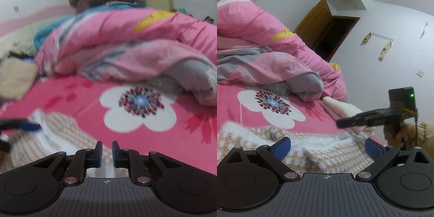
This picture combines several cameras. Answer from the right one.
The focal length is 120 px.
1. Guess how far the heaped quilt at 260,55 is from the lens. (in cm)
roughly 35 centimetres
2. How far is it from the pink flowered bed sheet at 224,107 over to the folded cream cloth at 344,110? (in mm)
roughly 511 millimetres
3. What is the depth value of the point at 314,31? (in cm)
roughly 227 centimetres
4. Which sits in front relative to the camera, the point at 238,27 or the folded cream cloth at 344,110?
the point at 238,27
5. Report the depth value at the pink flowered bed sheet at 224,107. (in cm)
roughly 21 centimetres
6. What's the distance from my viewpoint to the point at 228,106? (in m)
roughly 0.23 metres
